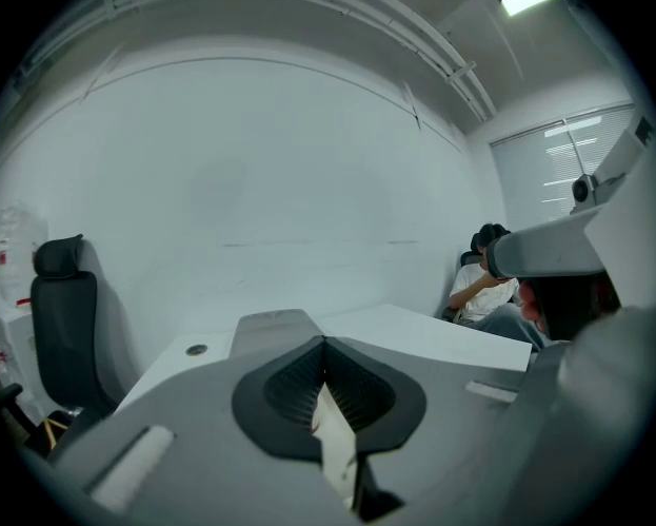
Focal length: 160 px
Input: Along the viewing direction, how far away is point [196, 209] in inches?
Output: Around 17.1 inches.
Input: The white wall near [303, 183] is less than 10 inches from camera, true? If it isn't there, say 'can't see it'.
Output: No.
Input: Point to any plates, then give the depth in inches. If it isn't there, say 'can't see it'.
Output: can't see it
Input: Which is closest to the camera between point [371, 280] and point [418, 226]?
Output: Point [371, 280].
